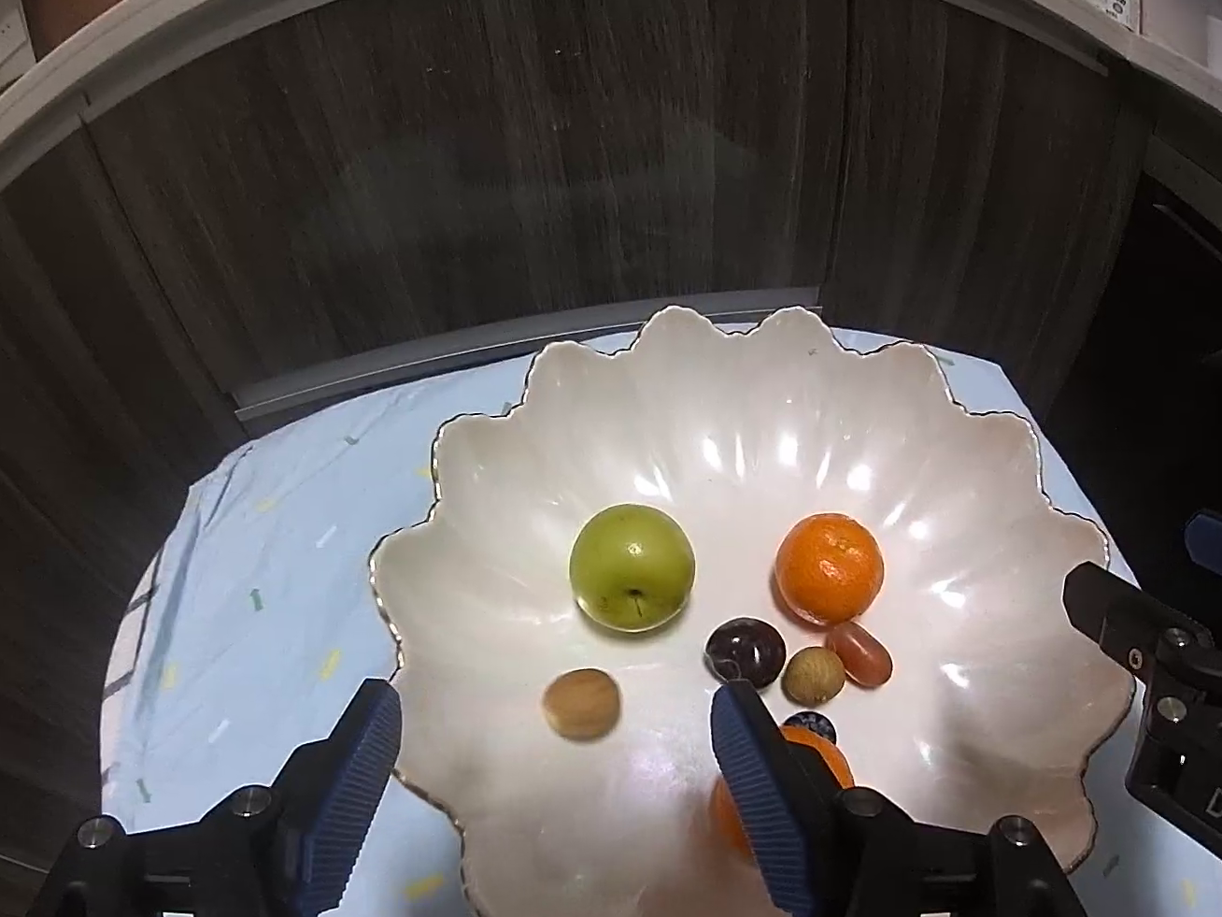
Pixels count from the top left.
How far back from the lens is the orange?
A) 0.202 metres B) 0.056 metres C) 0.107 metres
A
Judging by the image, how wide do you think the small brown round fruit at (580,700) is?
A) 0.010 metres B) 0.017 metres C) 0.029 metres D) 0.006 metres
C
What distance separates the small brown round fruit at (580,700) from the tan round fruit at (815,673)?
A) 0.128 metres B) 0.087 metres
B
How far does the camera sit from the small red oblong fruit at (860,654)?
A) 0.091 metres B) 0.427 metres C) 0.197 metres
C
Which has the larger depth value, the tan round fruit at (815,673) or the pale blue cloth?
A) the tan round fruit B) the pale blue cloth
B
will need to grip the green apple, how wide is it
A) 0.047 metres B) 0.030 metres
A
